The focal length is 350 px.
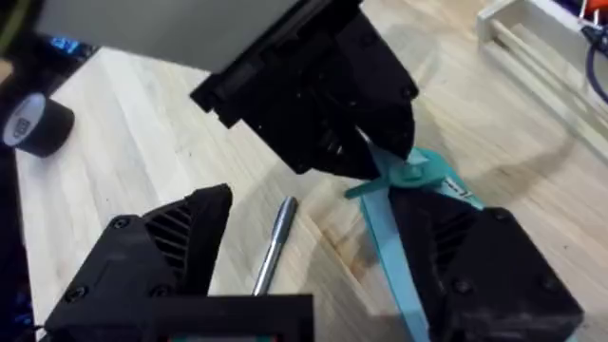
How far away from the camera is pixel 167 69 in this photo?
1.711 feet

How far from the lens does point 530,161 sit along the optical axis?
0.268 m

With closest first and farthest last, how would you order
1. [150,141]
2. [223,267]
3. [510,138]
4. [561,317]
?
[561,317] → [510,138] → [223,267] → [150,141]

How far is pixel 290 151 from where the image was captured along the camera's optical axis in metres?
0.207

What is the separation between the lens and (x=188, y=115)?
1.511ft

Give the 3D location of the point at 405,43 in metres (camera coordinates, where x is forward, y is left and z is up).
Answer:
(0.360, -0.100, 0.128)

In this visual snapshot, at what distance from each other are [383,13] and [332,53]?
0.829ft

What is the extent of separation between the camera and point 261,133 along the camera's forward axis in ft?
0.655

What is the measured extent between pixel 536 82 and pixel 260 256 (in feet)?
0.929

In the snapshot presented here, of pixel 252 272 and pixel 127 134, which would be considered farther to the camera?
pixel 127 134

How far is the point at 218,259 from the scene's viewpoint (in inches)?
13.88

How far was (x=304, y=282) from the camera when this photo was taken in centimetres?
30.6

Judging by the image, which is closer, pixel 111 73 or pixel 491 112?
pixel 491 112

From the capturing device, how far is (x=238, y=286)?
0.332 m

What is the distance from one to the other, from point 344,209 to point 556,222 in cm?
16.0

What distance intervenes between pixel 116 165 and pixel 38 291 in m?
0.186

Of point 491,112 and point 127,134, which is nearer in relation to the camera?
point 491,112

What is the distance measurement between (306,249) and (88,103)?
1.597 ft

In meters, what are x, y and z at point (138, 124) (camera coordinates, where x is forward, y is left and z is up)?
(0.499, 0.244, 0.059)

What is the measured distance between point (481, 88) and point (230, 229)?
275 millimetres

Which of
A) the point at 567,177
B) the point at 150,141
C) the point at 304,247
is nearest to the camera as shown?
the point at 567,177

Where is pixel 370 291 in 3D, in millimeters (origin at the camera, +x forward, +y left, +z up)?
(280, -50, -101)

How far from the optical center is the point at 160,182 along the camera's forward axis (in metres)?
0.433
